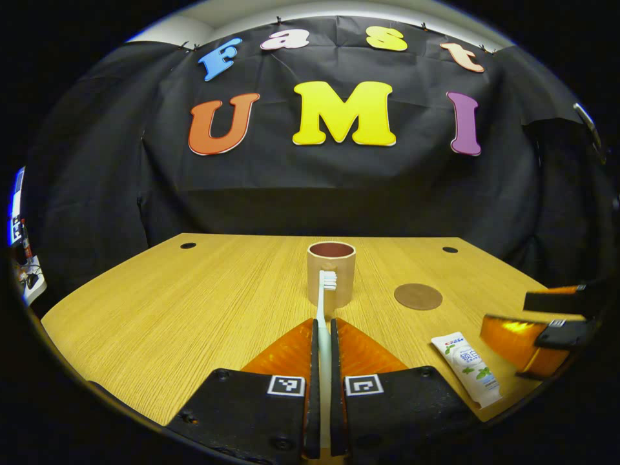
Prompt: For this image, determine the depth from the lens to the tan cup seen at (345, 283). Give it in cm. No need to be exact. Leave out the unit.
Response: 29

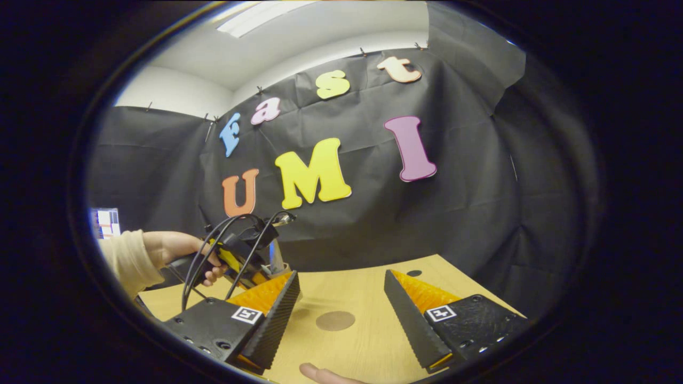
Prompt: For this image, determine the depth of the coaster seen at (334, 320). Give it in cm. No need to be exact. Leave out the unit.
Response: 31

